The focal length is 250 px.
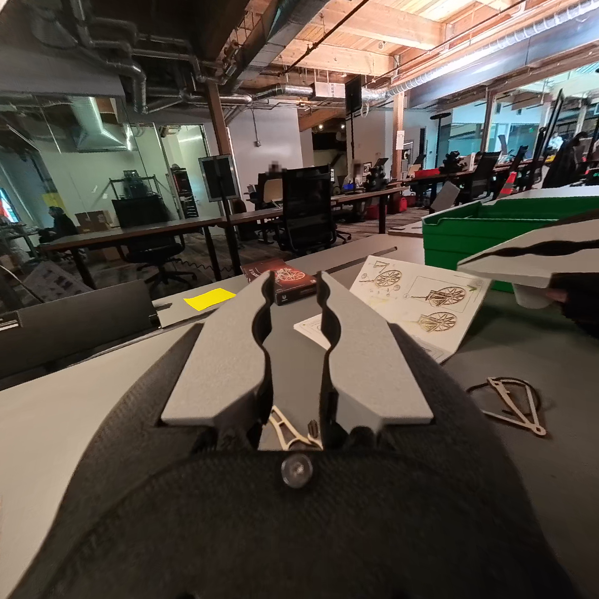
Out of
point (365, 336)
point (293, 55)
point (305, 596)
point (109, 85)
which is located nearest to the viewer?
point (305, 596)

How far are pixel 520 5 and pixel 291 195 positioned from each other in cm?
568.8

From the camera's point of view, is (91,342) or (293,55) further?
(293,55)

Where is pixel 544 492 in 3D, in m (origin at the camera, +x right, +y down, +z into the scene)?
(0.136, 0.107, 0.140)

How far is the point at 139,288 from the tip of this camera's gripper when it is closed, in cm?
42.5

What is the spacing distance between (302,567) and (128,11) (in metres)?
5.270

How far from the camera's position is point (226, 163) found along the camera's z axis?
1887mm

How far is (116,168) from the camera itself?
4.860 m

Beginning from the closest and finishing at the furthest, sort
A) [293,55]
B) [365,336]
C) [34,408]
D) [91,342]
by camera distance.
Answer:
[365,336] < [34,408] < [91,342] < [293,55]

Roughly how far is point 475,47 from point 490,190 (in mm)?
2681

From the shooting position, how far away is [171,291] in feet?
8.906

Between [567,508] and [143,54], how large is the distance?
5411mm

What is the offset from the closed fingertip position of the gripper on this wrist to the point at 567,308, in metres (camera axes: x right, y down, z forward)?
(0.212, 0.022, 0.047)

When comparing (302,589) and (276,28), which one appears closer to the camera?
(302,589)

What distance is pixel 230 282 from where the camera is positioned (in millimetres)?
559

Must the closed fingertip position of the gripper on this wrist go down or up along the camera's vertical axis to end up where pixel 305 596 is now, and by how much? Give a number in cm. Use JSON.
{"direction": "down", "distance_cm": 5.8}

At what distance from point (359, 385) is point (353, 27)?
19.642 feet

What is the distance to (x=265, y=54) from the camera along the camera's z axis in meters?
3.497

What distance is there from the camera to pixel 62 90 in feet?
10.978

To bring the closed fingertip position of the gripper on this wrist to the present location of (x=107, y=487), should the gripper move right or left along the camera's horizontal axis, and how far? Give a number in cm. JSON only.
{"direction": "left", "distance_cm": 3.9}

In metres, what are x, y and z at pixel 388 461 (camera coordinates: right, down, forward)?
(0.018, 0.033, 0.052)

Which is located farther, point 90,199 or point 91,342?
point 90,199

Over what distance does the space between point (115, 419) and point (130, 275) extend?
4361 millimetres

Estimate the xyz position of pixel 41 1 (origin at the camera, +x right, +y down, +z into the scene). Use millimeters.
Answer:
(-2534, -2919, 2463)

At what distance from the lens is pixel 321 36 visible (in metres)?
4.214

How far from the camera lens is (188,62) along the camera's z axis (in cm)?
415.7

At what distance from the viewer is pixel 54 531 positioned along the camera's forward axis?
0.154 ft
